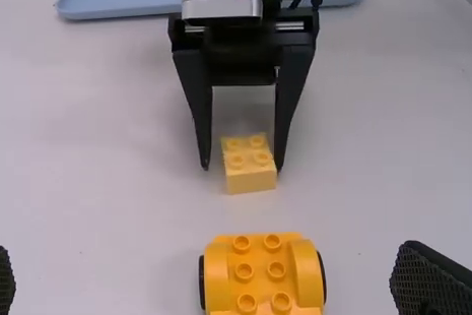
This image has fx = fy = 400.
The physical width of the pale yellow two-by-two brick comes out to 3 centimetres.
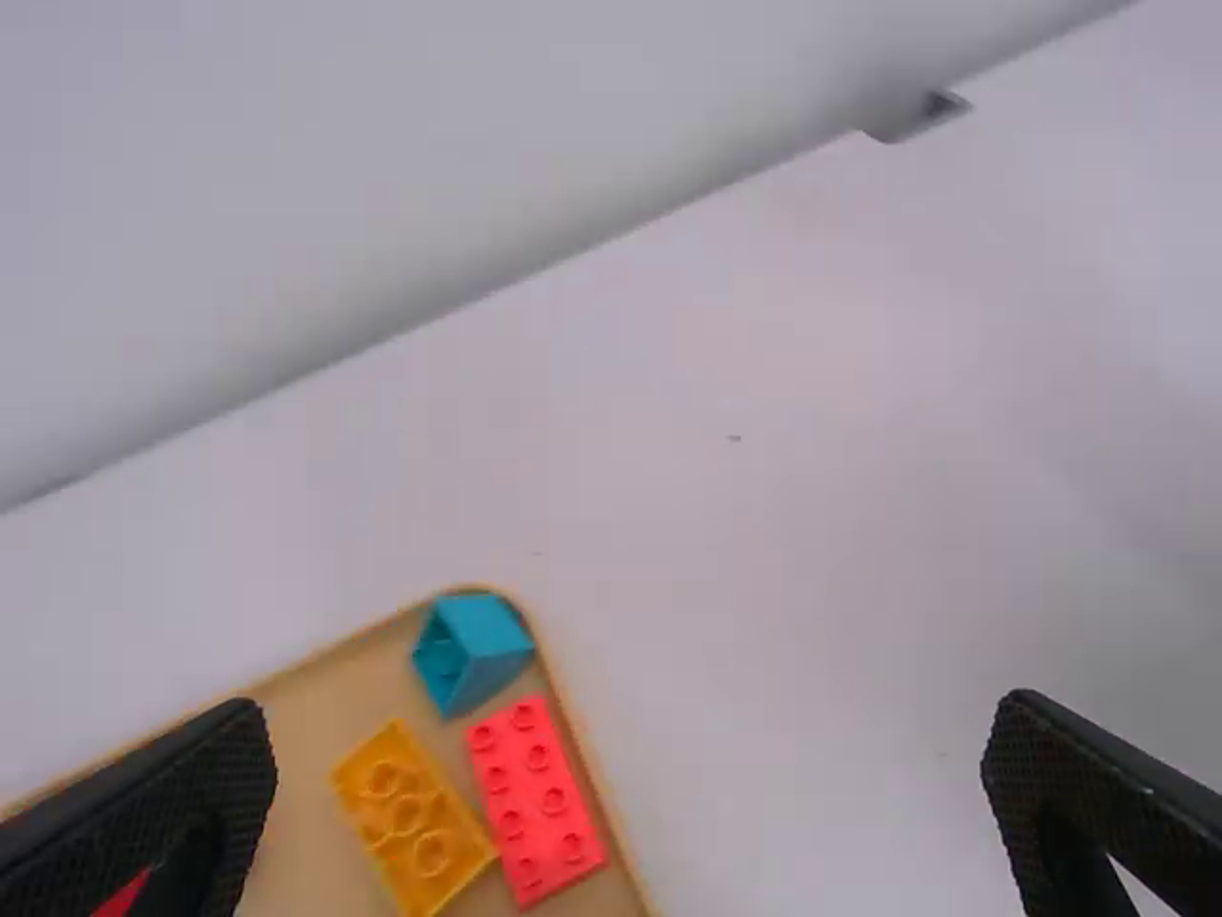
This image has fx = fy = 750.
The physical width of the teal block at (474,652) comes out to 4 centimetres.
